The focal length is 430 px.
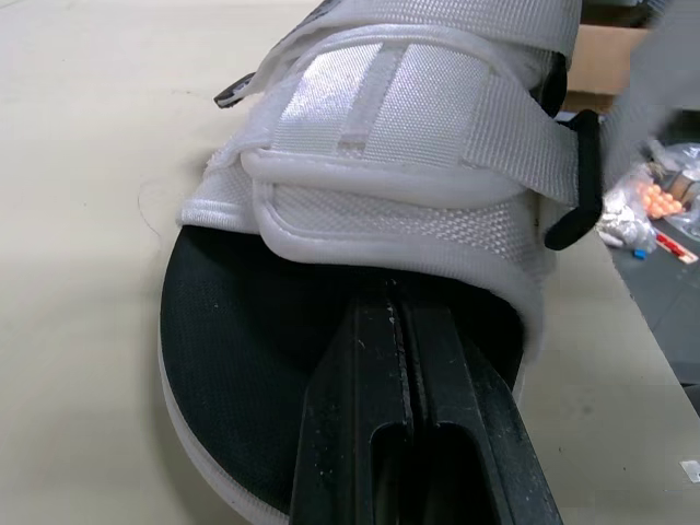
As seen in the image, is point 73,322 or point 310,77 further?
point 73,322

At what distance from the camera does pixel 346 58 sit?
0.099 meters

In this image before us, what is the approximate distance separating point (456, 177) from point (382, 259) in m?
0.021

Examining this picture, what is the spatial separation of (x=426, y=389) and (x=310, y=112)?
6.3 cm

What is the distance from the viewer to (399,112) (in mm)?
87

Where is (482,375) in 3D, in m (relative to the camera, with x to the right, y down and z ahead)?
(0.019, 0.017, 0.064)

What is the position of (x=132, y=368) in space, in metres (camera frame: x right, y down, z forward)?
(-0.061, 0.030, 0.119)

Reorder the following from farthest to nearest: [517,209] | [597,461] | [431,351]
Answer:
1. [597,461]
2. [517,209]
3. [431,351]

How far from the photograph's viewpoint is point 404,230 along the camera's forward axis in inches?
3.13

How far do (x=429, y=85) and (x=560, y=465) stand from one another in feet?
0.320

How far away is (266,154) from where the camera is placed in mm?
89

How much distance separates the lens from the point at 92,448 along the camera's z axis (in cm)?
10.4

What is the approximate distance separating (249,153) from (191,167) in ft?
0.361

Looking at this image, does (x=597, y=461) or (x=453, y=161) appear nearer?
(x=453, y=161)

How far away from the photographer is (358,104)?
9.0 cm

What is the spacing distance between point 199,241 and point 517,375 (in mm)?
87

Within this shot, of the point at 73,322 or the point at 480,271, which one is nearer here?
the point at 480,271

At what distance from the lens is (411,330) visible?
0.068m

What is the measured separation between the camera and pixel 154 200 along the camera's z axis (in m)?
0.172

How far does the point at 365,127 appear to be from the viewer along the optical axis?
0.086 metres

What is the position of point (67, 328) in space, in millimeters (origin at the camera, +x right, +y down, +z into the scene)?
(-86, 20, 128)

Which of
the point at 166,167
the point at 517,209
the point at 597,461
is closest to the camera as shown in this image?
the point at 517,209

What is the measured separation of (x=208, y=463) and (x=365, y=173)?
0.065 m
